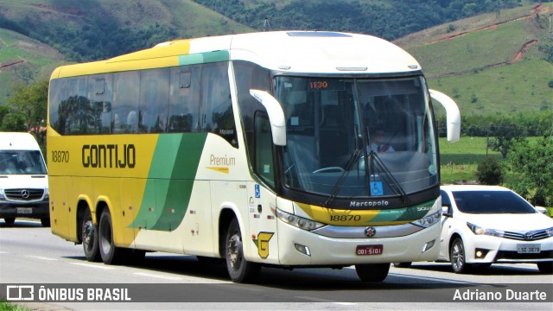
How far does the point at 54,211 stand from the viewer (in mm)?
23031

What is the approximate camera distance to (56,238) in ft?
96.9

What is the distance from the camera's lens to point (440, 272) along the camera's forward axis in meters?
19.2

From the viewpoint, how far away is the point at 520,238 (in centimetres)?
1847

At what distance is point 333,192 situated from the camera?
14586 mm

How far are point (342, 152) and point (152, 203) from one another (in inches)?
192

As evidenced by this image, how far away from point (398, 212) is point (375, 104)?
149cm

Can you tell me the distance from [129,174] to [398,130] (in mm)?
5936

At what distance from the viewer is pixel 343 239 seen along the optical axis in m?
14.6

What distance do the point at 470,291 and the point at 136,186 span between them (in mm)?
6633

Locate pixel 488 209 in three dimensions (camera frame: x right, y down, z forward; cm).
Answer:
(370, 94, 1984)

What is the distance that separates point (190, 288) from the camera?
15469 mm

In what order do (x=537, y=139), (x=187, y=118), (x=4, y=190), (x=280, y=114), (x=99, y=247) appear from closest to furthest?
(x=280, y=114) < (x=187, y=118) < (x=99, y=247) < (x=4, y=190) < (x=537, y=139)

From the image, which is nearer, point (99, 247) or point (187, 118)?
point (187, 118)

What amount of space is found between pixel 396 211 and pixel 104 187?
7335mm

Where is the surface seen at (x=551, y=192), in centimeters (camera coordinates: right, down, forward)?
(1525, 204, 6306)

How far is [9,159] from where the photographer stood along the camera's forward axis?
35.3 m

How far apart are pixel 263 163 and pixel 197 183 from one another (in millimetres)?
2233

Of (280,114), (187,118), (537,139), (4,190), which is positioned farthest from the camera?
(537,139)

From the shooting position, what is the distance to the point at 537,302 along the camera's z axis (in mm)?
13719

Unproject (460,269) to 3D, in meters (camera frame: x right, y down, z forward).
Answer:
(3.08, 1.91, 19.02)

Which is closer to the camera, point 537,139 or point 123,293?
point 123,293

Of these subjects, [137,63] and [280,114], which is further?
[137,63]
